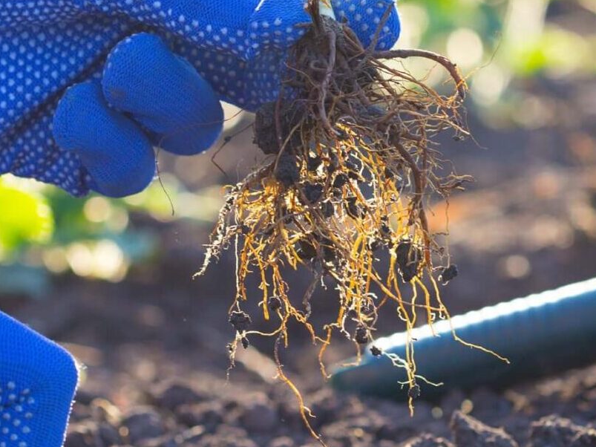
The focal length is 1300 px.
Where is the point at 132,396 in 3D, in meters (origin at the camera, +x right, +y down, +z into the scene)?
(-0.29, 0.31, 2.37)

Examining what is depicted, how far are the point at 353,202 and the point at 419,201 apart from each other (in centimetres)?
12

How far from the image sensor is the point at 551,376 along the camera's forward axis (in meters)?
2.19

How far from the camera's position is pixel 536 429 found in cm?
171

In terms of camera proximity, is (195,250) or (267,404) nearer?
(267,404)

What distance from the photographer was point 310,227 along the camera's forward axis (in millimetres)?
1750

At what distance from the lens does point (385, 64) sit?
67.5 inches

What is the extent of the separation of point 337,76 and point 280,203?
19 centimetres

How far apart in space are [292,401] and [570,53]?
10.2ft

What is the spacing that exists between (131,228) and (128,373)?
1.01 m

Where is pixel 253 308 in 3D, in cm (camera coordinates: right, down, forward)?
(-11, 20, 316)

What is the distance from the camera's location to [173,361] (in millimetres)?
2909

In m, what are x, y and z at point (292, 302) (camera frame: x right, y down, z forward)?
(-0.01, 0.20, 3.27)

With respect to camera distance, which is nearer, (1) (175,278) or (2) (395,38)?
(2) (395,38)

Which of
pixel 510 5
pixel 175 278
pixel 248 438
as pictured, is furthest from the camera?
pixel 510 5

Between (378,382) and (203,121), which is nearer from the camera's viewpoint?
(203,121)

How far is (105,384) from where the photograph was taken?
97.2 inches

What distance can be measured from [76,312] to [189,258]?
42cm

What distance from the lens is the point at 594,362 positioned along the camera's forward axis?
2.16m

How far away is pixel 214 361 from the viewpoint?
116 inches

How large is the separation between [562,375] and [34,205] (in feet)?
3.04

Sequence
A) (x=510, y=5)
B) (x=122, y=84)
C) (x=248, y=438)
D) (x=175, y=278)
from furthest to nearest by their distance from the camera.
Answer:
(x=510, y=5)
(x=175, y=278)
(x=248, y=438)
(x=122, y=84)

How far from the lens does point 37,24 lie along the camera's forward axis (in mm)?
1762
